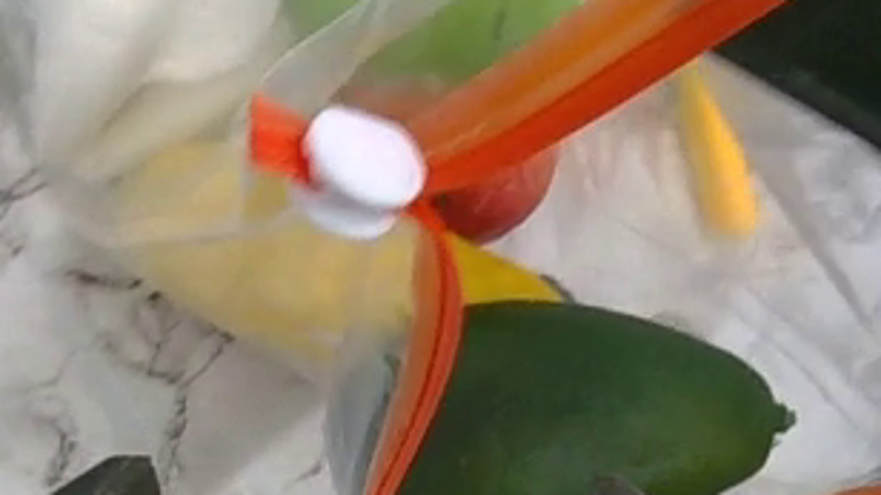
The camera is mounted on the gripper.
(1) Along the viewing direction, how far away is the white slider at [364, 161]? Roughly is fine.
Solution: Looks like 14 cm.
